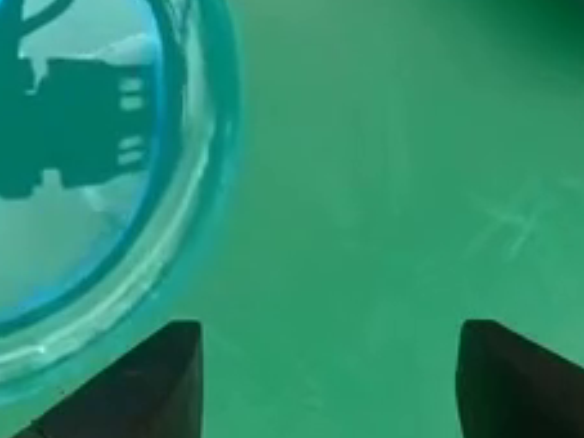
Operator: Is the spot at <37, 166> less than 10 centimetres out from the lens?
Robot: No
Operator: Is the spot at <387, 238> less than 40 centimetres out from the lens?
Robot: Yes
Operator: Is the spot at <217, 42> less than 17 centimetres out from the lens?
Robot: No
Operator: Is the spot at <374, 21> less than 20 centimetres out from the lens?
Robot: No
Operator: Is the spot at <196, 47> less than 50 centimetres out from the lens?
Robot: Yes
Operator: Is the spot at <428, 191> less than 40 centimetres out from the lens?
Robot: Yes
